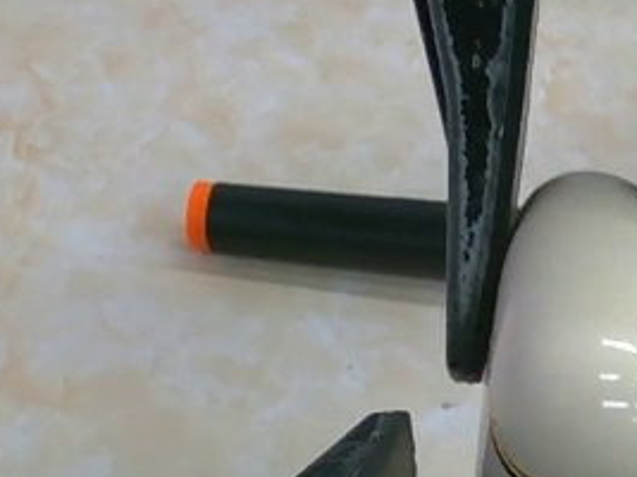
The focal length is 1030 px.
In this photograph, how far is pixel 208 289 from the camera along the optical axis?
19.73 inches

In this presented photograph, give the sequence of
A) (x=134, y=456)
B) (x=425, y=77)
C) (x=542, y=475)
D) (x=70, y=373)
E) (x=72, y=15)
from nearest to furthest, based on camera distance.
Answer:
(x=542, y=475) < (x=134, y=456) < (x=70, y=373) < (x=425, y=77) < (x=72, y=15)

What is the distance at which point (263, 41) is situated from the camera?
0.633 metres

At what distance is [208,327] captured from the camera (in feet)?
1.590

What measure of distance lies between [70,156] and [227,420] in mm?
187

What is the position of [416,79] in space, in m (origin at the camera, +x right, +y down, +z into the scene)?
(0.058, -0.091, 0.606)

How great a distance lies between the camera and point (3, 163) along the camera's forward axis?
22.18 inches

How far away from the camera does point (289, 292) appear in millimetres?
498

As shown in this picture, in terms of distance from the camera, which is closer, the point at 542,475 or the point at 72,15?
the point at 542,475

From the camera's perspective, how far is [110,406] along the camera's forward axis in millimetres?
457

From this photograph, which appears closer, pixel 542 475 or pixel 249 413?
pixel 542 475

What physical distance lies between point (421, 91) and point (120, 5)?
188mm

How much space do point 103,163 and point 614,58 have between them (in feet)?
0.989

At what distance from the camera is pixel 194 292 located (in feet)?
1.640

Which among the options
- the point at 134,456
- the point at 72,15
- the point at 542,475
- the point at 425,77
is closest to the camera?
the point at 542,475

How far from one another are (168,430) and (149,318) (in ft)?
0.203

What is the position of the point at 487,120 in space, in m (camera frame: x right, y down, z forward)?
(0.021, -0.014, 0.126)

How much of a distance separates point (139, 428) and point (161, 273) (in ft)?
0.284

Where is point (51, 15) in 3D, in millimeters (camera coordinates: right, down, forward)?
(-149, -127, 650)

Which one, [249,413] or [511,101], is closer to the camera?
[511,101]

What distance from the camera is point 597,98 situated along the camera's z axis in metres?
0.593

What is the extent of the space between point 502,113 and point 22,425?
36.8cm

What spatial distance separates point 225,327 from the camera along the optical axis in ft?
1.588
